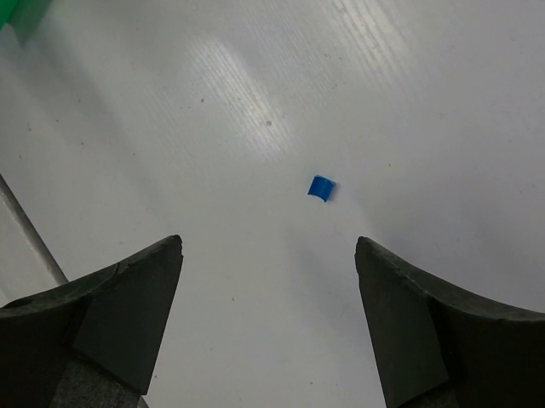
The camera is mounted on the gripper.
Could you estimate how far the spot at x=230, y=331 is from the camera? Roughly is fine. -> Approx. 331 mm
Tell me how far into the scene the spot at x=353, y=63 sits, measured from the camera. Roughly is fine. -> Approx. 236 mm
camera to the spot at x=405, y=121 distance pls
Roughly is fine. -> Approx. 234 mm
